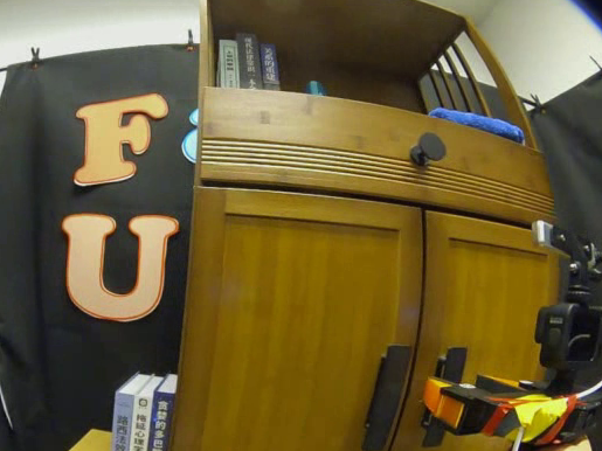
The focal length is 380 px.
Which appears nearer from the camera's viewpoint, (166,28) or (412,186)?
(412,186)

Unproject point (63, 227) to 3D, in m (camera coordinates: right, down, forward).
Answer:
(-0.672, -0.011, 0.920)

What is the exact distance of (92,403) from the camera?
0.850 metres

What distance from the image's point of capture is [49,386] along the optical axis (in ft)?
2.739

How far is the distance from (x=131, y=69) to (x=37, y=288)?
878mm

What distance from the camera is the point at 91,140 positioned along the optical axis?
38.66 inches

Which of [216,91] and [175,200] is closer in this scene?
[216,91]

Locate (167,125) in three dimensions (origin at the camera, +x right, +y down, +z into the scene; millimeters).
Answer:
(-363, -343, 1023)

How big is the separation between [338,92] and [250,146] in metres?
0.631

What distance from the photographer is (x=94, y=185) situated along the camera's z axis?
3.126 ft

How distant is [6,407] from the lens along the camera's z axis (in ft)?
2.386

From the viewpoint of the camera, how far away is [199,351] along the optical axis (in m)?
0.389

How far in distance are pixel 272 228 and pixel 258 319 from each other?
0.391ft

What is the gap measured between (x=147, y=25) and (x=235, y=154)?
3.626ft

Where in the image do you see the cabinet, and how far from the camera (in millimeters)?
(313, 325), 428 millimeters

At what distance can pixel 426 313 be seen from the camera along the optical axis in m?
0.460

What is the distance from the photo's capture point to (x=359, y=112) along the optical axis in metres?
0.504
